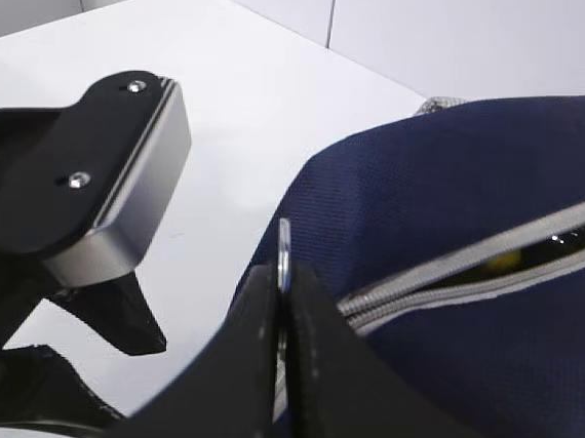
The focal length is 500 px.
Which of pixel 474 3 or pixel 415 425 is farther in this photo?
pixel 474 3

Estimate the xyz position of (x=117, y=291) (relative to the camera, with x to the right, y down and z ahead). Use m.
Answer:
(-0.062, 0.026, 0.180)

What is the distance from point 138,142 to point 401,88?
0.555 meters

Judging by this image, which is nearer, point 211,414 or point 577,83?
point 211,414

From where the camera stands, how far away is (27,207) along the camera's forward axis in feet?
0.463

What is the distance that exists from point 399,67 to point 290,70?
14.3 centimetres

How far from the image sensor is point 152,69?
645 millimetres

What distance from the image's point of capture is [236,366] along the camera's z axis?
0.077m

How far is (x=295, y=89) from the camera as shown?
2.096ft

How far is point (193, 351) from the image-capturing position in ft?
1.227

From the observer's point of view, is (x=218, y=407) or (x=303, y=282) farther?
(x=303, y=282)

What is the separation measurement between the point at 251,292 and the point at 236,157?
44.1cm

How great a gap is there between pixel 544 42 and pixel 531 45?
0.045 ft

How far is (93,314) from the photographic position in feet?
0.602

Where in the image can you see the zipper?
[465,291]

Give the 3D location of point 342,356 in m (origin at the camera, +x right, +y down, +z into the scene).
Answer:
(0.008, 0.022, 0.081)

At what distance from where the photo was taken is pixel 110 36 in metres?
0.700

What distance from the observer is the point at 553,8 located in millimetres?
485
